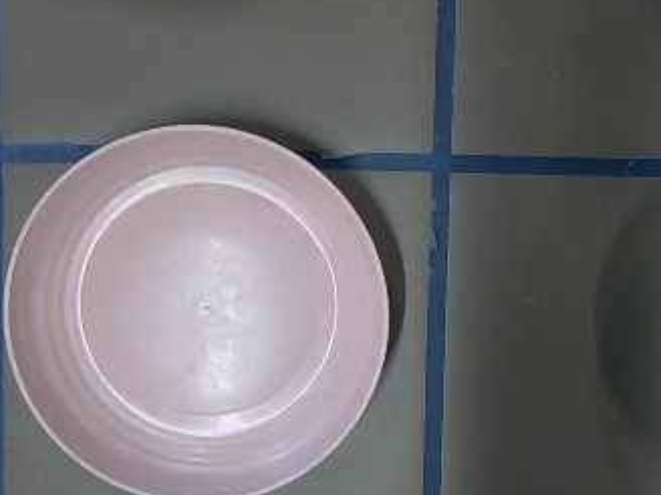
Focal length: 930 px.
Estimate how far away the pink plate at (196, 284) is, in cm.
49.7
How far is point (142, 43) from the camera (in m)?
0.504
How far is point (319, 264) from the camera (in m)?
0.511
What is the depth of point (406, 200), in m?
0.511
